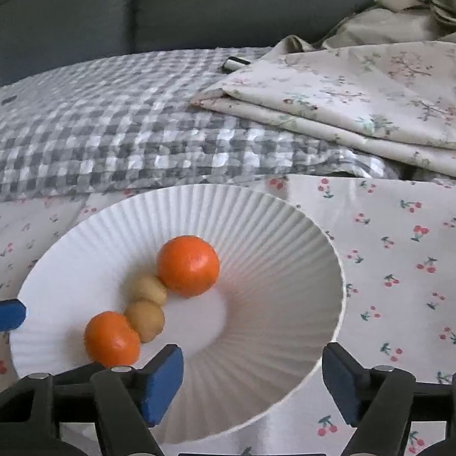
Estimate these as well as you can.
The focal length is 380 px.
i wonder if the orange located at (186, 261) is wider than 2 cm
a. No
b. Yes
b
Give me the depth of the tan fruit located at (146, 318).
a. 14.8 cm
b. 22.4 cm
b
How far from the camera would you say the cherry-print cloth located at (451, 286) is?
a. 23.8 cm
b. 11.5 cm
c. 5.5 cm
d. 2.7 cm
a
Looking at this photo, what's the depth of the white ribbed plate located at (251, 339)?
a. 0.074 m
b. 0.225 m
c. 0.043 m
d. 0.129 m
b
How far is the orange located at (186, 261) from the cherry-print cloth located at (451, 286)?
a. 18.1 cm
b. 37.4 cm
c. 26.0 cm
a
